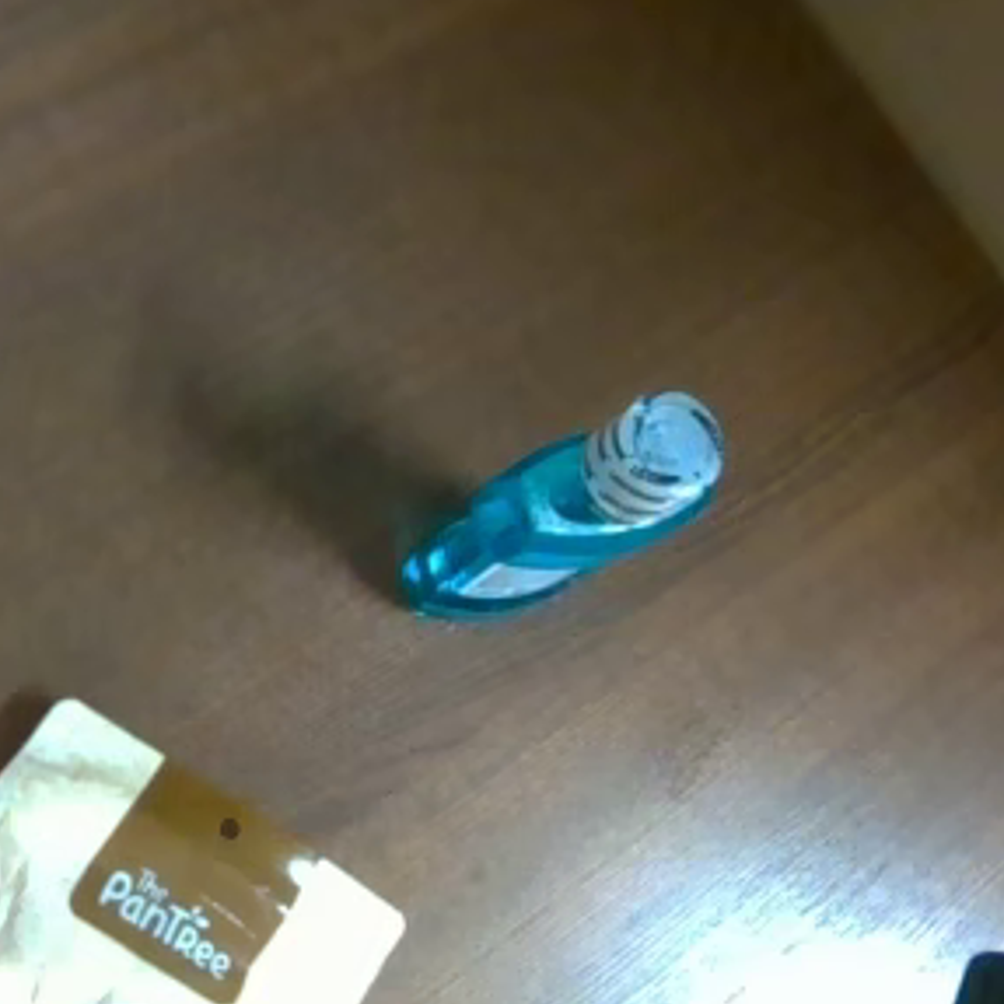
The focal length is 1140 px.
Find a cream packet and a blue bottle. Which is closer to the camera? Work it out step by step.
Cream packet: at (141, 949), depth ≈ 38.7 cm
Blue bottle: at (606, 488), depth ≈ 32.9 cm
Compare the depths: 32.9 < 38.7
Closer to the camera: blue bottle
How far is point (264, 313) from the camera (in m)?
0.484
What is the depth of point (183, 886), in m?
0.397
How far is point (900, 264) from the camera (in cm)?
56.9
